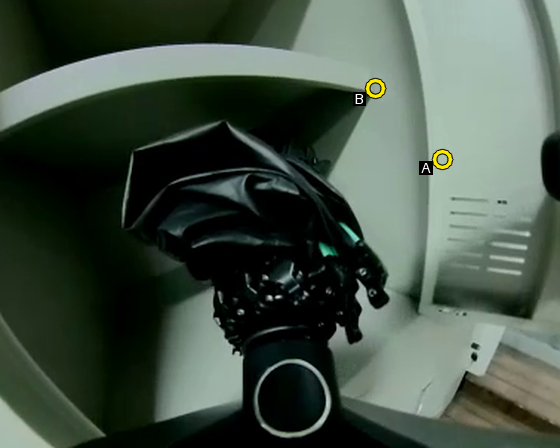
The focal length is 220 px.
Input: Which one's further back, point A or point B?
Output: point B
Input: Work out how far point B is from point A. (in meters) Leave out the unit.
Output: 0.08
